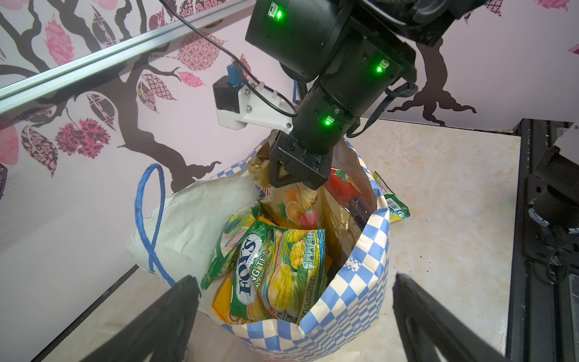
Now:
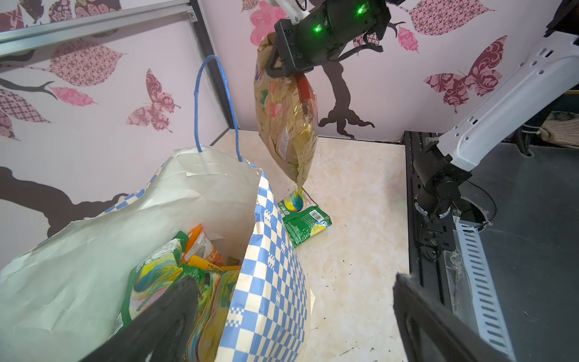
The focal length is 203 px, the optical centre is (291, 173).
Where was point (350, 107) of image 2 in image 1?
[445, 87]
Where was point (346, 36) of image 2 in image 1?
moved
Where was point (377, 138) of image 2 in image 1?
[478, 126]
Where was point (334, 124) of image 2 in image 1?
[420, 108]
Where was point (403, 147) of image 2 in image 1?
[517, 138]
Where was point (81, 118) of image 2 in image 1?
[193, 97]
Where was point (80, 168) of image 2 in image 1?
[191, 138]
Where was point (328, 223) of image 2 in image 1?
[406, 215]
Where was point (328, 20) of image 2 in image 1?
moved
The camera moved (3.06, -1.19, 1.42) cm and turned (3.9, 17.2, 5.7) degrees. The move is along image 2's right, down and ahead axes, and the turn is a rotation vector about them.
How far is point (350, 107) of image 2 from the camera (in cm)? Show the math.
Same point in image 1: (445, 87)
Lens distortion: small, but non-square pixels can throw off triangulation
Estimated depth: about 73.5 cm
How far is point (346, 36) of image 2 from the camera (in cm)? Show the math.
Same point in image 1: it moved, so can't triangulate
Estimated depth: about 26.2 cm
